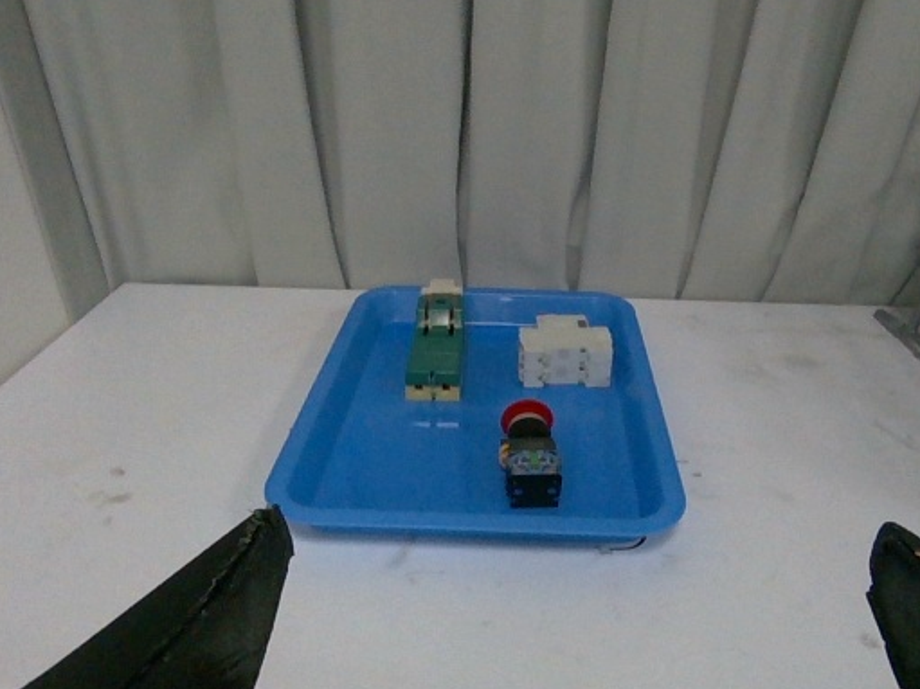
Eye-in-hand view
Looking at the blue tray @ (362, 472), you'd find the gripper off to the right in this shot.
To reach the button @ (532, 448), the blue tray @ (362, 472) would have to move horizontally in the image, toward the right.
